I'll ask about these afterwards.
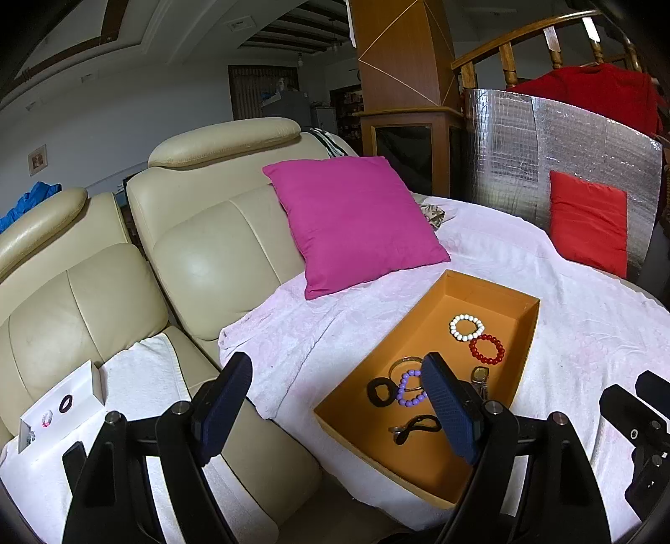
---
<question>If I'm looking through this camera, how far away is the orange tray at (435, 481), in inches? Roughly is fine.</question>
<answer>Depth: 9 inches.</answer>
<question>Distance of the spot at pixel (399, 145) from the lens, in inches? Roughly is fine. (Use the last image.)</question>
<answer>Estimated at 39 inches.</answer>
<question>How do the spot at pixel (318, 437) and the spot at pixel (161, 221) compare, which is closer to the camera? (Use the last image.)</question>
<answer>The spot at pixel (318, 437) is closest.</answer>
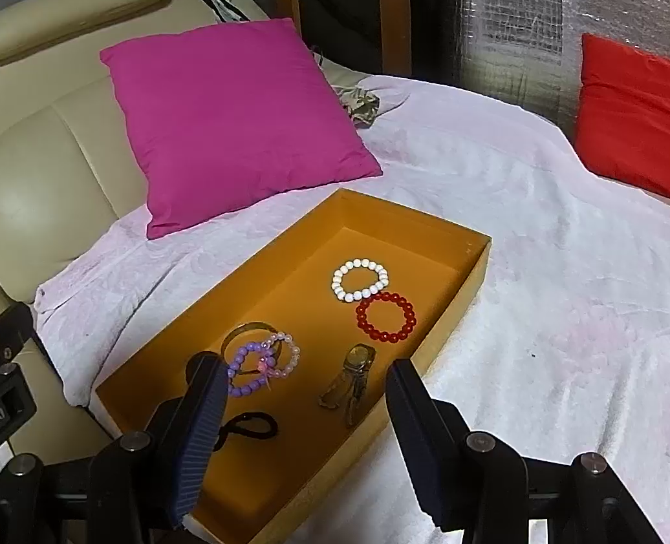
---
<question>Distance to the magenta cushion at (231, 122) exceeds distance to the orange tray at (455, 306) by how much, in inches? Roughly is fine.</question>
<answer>8 inches, approximately.</answer>
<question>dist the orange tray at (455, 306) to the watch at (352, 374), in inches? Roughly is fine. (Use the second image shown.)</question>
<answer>Roughly 4 inches in a straight line.</answer>
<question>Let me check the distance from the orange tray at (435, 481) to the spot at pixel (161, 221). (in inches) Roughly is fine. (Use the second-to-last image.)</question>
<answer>They're about 29 inches apart.</answer>
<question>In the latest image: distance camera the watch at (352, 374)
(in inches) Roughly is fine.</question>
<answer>I'd estimate 14 inches.</answer>
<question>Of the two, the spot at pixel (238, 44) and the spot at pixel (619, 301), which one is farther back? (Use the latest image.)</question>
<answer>Probably the spot at pixel (238, 44).</answer>
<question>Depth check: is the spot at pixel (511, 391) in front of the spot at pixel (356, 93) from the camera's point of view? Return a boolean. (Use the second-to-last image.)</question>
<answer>true</answer>
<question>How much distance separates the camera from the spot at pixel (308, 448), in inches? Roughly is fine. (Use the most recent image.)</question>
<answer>It's 12 inches away.</answer>
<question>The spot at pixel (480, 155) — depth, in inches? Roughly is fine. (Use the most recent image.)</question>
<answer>Close to 26 inches.</answer>
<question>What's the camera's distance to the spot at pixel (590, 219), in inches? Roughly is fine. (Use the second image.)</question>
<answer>Roughly 21 inches from the viewpoint.</answer>
